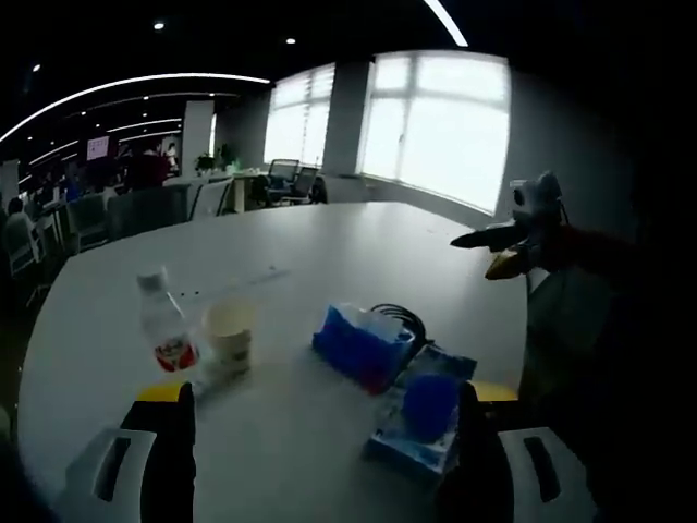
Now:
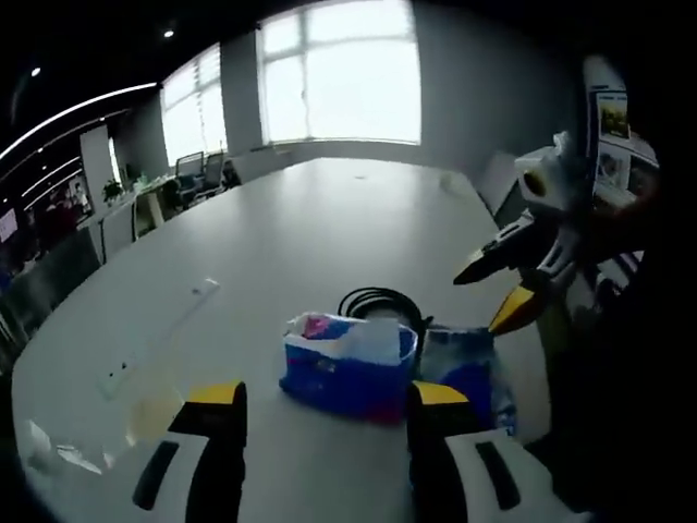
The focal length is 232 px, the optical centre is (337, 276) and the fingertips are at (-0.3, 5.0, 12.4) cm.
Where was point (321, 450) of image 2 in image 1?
[320, 388]
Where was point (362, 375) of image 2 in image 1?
[367, 344]
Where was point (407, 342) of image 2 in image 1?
[405, 337]
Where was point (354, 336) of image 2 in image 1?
[372, 318]
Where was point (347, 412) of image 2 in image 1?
[349, 371]
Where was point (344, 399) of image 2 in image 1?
[350, 358]
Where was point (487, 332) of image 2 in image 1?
[469, 361]
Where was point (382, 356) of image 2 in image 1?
[385, 336]
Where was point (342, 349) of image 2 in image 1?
[362, 321]
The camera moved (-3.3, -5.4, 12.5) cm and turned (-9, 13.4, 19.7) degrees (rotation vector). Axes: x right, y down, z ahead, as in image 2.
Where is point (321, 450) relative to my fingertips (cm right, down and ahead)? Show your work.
In image 1: (320, 388)
Lens distortion: too large to triangulate
Depth by eye ≈ 18.3 cm
Right of the camera ≈ -1.6 cm
Down from the camera ≈ 17.4 cm
From the fingertips = (right, down, depth) - fingertips = (-1.6, 17.4, 18.3) - (-0.3, 5.0, 12.4) = (-1.3, 12.4, 5.9) cm
Between the fingers? no
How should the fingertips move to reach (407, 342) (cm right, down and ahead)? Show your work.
In image 1: (405, 337)
Lens distortion: small
Without the rotation = (405, 337) rotated by (9, -13.4, -19.7) degrees = (358, 282)
Shift in y = 282 - 342 = -60 px
Pixels from centre = 282 - 276 = 6 px
Depth = (focal length * move down - pixels from centre * move ahead) / shift = (232 * (-5.4) - 6 * 12.5) / (-60) = (-1252.8 - 75) / (-60) = -1327.8 / (-60) = 22.1 cm
Right of the camera ≈ 7.1 cm
Down from the camera ≈ 6.7 cm
From the fingertips = (right, down, depth) - fingertips = (7.1, 6.7, 22.1) - (-0.3, 5.0, 12.4) = (7.4, 1.7, 9.7) cm
Between the fingers? no
